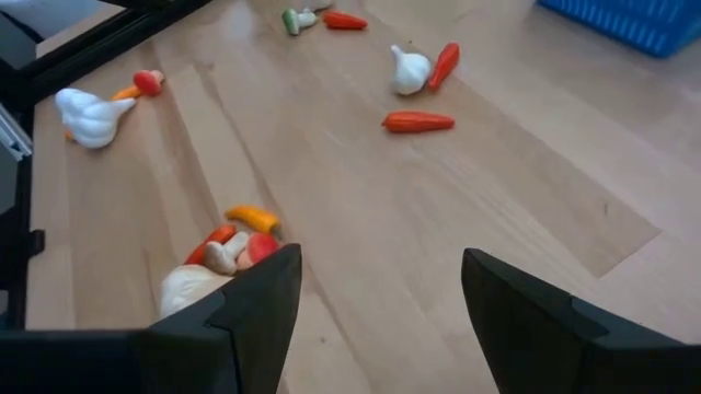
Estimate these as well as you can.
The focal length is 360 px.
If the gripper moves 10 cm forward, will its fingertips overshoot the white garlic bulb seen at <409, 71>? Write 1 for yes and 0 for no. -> 0
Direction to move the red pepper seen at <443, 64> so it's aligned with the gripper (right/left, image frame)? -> left
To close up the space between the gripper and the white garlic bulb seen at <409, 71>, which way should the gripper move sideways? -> right
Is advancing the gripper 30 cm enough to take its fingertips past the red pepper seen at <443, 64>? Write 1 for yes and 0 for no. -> 1
